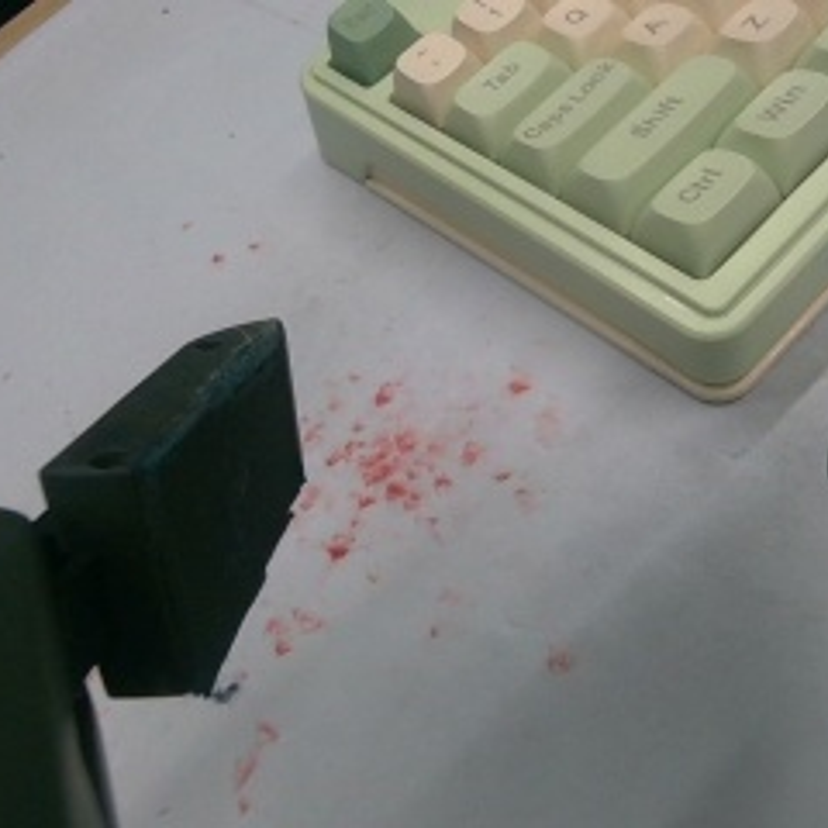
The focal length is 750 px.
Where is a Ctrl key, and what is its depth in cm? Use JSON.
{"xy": [708, 208], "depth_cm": 13.0}
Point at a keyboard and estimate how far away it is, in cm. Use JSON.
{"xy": [677, 156], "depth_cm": 14.1}
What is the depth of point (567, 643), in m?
0.130
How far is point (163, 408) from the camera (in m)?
0.080
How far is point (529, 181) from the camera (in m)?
0.155
